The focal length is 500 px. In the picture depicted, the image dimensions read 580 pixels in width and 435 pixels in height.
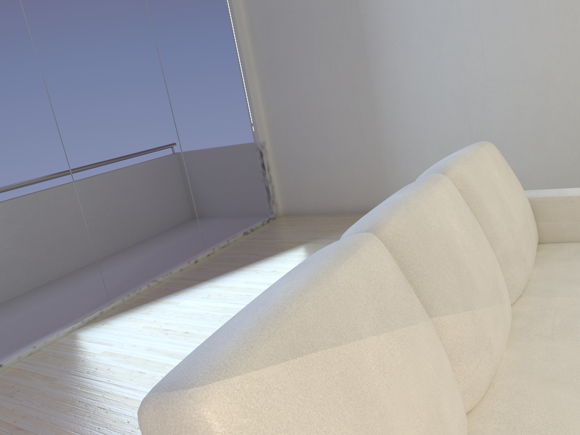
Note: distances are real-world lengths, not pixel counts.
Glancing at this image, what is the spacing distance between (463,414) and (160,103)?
333 centimetres

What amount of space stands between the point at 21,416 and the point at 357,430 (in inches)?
81.9

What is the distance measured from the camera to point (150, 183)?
3734mm

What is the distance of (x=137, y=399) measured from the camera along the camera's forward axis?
7.34 feet

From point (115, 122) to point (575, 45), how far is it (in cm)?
318

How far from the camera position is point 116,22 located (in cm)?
351

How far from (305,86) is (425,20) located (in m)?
1.19

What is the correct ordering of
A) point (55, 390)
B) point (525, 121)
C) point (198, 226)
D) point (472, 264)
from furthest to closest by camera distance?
point (198, 226), point (525, 121), point (55, 390), point (472, 264)

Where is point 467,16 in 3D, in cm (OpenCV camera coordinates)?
(130, -147, 368)

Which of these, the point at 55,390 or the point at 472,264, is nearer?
the point at 472,264

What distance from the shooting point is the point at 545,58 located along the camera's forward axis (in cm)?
350

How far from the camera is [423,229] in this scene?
1.24 meters

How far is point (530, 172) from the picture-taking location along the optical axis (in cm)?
377

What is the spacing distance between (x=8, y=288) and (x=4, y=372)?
46 cm

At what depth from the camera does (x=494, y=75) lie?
3.70m

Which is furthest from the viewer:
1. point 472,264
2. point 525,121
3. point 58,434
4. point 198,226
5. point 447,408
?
point 198,226

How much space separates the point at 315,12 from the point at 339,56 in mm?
425

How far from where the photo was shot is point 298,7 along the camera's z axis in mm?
4346

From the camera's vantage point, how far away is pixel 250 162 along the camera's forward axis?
15.6 feet

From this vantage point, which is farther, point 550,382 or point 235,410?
point 550,382

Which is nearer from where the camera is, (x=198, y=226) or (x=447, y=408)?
(x=447, y=408)

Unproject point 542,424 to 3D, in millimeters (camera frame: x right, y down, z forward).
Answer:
(556, 455, 1105)

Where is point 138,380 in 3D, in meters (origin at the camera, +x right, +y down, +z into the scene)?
(-0.72, 0.78, 2.39)
